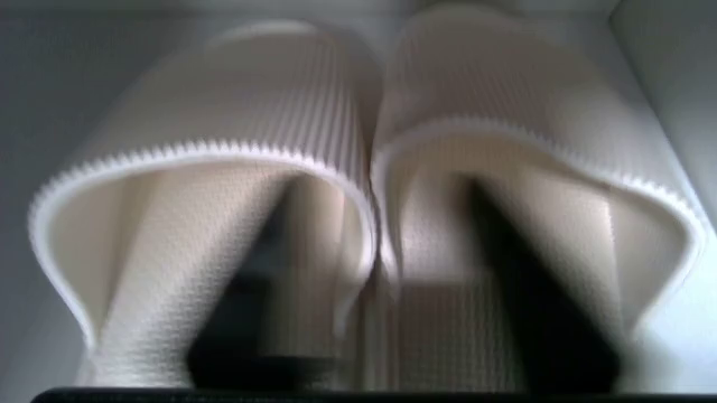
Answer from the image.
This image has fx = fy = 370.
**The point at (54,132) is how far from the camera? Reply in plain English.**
Approximately 18.5 cm.

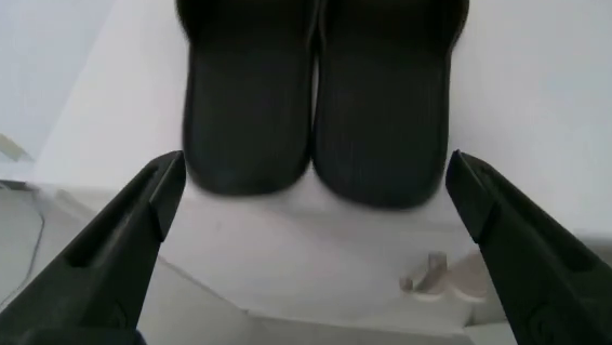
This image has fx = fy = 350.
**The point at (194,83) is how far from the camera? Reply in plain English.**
Approximately 26.6 cm.

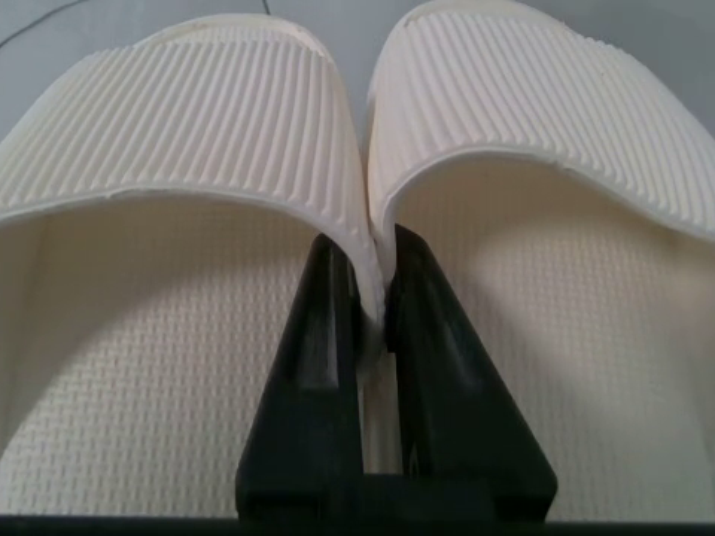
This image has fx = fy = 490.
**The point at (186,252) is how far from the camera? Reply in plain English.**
Approximately 16.9 cm.

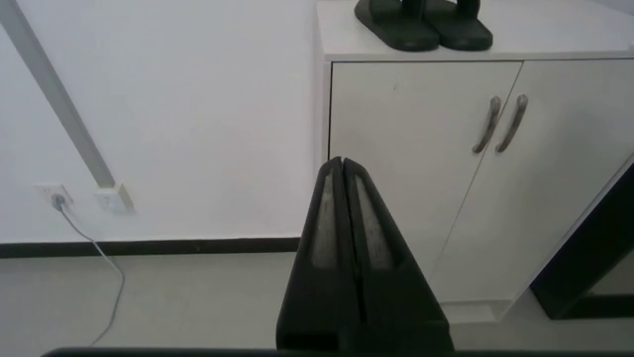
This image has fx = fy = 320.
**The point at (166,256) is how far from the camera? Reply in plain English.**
Approximately 111.1 cm.

